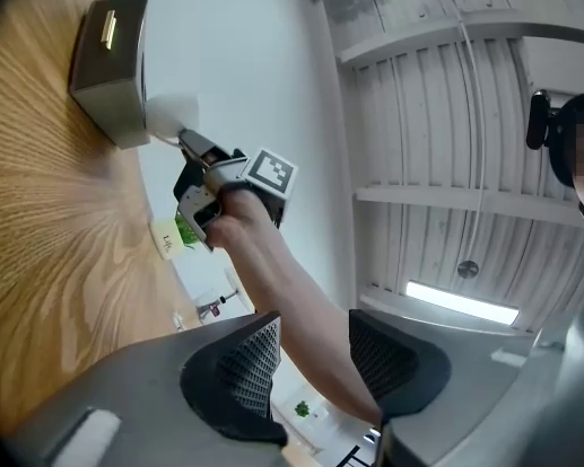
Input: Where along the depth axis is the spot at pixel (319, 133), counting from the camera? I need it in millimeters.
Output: 1586 mm
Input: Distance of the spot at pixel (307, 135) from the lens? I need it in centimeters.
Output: 151.3 cm
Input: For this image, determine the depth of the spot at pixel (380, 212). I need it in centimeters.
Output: 210.1 cm
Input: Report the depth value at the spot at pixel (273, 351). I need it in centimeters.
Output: 8.9 cm
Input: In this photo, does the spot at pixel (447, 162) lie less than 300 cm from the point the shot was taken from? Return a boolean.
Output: true
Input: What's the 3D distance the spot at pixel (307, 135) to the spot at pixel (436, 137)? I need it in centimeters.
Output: 137.0 cm
